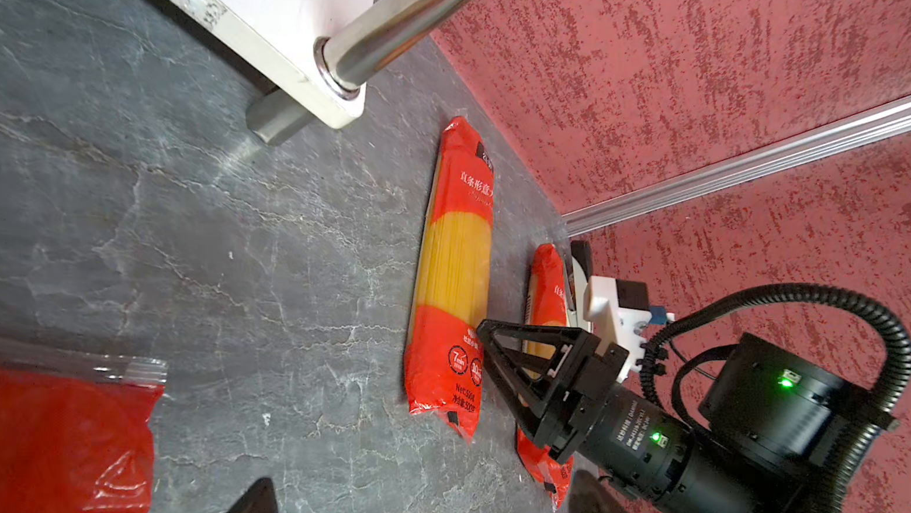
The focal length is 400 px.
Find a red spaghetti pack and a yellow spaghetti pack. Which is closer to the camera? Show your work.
Red spaghetti pack: at (546, 307), depth ≈ 49.3 cm
Yellow spaghetti pack: at (453, 274), depth ≈ 33.1 cm
Comparison: 33.1 < 49.3
Closer: yellow spaghetti pack
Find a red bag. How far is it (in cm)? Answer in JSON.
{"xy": [9, 488], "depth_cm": 10.1}
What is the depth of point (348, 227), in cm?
27.8
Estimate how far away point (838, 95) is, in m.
0.557
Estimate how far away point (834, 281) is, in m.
0.559
